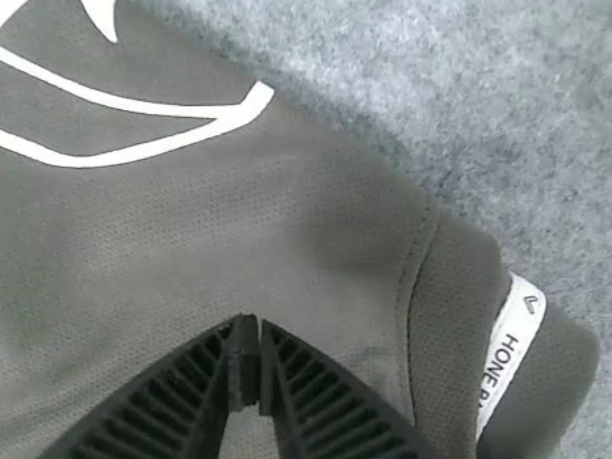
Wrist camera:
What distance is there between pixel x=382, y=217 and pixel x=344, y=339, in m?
Roughly 0.032m
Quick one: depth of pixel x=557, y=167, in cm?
Roughly 15.9cm
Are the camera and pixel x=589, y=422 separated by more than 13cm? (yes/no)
Yes
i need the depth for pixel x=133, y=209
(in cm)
Roughly 14.2cm
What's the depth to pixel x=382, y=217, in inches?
Roughly 5.7in
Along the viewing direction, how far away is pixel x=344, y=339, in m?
Roughly 0.149m
